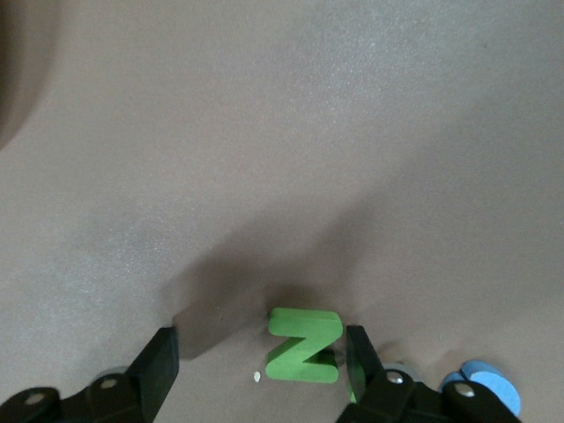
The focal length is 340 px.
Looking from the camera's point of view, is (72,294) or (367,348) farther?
(72,294)

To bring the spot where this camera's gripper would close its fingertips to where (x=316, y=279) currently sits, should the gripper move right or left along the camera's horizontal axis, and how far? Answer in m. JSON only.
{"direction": "right", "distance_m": 0.025}

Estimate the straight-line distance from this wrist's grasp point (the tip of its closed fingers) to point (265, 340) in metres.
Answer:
0.011

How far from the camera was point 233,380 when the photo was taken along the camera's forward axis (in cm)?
15.7

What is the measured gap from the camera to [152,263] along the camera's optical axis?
148mm

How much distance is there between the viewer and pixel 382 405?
3.63 inches

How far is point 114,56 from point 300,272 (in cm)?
11.7

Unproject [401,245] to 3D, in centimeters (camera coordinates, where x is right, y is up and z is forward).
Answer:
(5.0, -1.4, 14.5)

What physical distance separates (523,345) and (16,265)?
9.00 inches

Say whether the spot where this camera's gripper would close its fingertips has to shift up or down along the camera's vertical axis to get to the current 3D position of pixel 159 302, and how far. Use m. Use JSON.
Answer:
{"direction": "up", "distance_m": 0.020}

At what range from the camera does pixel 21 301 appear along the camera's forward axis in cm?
15.2

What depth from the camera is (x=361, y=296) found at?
5.87 inches

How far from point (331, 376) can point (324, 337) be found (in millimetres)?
19

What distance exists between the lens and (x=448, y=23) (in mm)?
131

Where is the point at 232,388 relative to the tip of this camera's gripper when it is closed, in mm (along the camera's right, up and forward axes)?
(-13, -22, -7)

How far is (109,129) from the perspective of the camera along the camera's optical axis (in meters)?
0.139

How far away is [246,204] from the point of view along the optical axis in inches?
5.65

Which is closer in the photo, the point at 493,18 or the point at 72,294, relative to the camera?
the point at 493,18

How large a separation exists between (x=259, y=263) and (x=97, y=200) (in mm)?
74

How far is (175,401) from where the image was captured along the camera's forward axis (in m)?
0.159

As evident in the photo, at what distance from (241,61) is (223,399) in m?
0.150

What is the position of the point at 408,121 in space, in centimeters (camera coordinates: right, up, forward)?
(5.0, 3.7, 13.7)

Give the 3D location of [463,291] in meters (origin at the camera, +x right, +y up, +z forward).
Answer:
(0.078, -0.034, 0.148)
